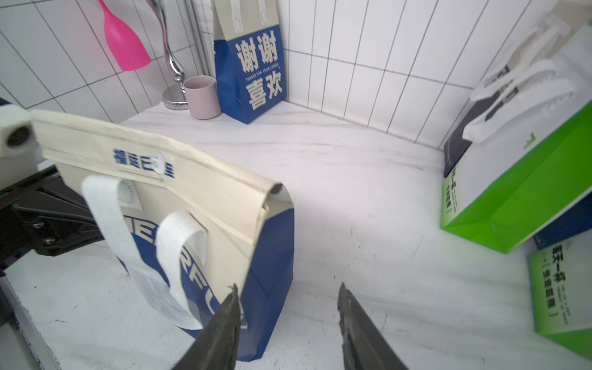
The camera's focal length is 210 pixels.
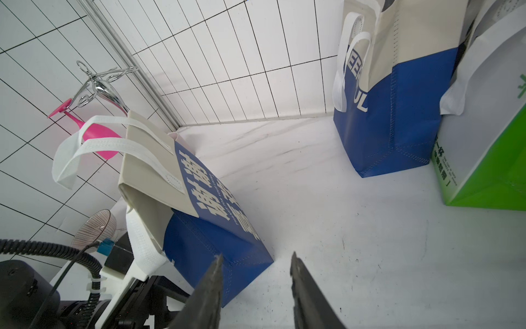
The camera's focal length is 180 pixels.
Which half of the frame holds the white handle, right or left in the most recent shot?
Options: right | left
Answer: right
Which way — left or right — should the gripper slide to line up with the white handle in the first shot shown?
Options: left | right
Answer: left
